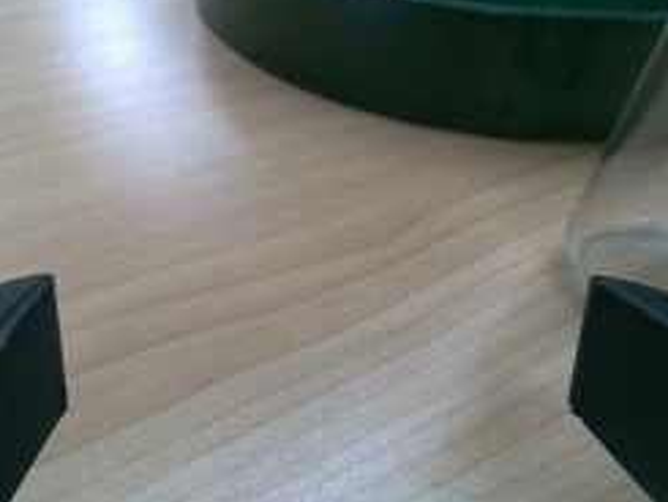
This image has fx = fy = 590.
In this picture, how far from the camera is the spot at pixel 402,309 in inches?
From where the picture was taken, the spot at pixel 402,309 is about 6.5 inches away.
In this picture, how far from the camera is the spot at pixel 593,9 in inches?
From where the picture was taken, the spot at pixel 593,9 is about 12.4 inches away.
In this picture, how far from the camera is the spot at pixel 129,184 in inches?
From where the picture was taken, the spot at pixel 129,184 is about 7.6 inches away.
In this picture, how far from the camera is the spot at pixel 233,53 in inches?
From where the picture was taken, the spot at pixel 233,53 is about 10.3 inches away.
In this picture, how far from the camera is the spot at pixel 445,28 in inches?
From where the picture was taken, the spot at pixel 445,28 is about 7.9 inches away.
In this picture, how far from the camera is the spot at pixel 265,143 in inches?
From where the picture was taken, the spot at pixel 265,143 is about 8.5 inches away.
